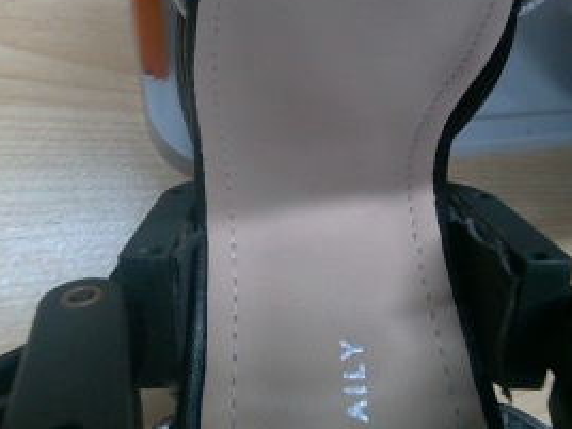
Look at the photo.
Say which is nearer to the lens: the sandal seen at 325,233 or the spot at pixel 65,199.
the sandal seen at 325,233
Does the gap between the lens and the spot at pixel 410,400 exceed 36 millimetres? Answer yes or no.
yes
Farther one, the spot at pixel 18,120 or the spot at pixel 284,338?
the spot at pixel 18,120
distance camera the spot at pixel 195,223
about 90 millimetres
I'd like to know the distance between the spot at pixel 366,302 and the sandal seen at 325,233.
about 15 millimetres
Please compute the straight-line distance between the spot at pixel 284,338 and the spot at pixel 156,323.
about 22 millimetres
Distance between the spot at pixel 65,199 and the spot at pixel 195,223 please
about 60 millimetres
